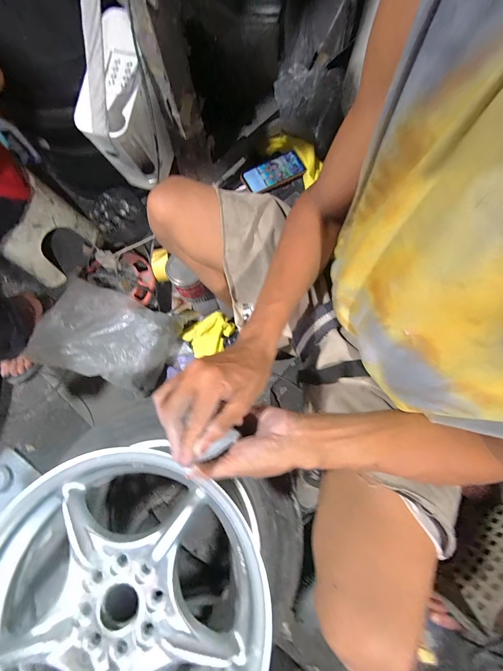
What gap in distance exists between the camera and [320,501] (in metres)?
0.352

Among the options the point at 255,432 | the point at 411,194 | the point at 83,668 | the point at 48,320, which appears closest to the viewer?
the point at 411,194

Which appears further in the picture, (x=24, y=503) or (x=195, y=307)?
(x=195, y=307)

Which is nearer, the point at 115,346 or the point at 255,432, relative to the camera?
the point at 255,432

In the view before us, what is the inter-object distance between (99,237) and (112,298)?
27.3cm

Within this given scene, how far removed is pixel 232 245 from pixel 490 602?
848 millimetres

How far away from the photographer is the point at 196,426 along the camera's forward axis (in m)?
0.256

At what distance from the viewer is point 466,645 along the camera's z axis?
0.597 meters

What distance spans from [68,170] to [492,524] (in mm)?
1452

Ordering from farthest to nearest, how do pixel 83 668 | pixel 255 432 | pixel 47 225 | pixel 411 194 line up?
pixel 47 225, pixel 83 668, pixel 255 432, pixel 411 194

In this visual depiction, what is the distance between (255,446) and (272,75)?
4.439 feet

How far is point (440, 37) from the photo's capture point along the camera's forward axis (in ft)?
0.499

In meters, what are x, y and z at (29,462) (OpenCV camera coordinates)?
(-0.574, 0.329, 0.671)

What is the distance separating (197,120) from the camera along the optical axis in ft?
1.640

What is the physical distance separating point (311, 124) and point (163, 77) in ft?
1.639

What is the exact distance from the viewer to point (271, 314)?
321 millimetres

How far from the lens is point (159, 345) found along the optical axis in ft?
2.261

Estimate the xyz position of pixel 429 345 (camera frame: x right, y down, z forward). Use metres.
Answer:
(0.164, 0.009, 0.239)

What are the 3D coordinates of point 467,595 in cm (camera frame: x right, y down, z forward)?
(45.0, 54.2, 54.0)

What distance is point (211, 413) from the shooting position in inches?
10.21

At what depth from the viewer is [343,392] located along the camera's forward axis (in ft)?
1.294

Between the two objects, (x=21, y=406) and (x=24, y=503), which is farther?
(x=21, y=406)

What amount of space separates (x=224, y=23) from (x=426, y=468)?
47.51 inches
